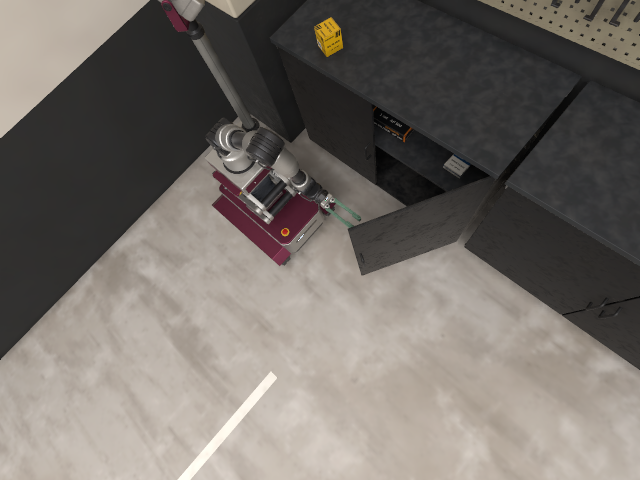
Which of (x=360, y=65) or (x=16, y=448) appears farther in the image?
(x=16, y=448)

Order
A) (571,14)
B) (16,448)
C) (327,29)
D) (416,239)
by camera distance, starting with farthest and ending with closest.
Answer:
(16,448)
(416,239)
(327,29)
(571,14)

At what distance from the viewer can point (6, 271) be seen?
81.58 inches

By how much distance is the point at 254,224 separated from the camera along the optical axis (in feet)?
7.165

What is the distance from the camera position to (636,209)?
1.185 metres

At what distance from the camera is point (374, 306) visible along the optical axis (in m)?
2.109

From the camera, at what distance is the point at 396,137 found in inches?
75.09

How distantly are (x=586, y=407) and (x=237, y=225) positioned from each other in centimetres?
209.6

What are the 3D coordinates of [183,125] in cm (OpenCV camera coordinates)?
(-90.7, -76.1, 237.8)

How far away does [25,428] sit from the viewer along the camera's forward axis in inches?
88.63

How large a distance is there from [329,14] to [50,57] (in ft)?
4.192

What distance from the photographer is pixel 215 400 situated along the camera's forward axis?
210.2 cm

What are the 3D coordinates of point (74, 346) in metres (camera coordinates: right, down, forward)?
(-1.623, 0.704, 2.365)

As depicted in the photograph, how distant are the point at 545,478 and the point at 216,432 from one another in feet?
5.611

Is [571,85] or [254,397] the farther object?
[254,397]

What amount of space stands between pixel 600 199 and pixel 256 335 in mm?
1799

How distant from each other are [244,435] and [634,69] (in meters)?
2.392

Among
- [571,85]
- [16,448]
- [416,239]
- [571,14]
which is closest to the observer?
[571,14]

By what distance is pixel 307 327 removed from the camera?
2139 mm

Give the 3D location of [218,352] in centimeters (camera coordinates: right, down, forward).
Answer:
(-62.0, 68.7, 218.6)

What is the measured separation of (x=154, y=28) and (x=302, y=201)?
46.54 inches

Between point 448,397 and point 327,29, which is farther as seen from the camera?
point 448,397

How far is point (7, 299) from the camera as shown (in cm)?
218.9
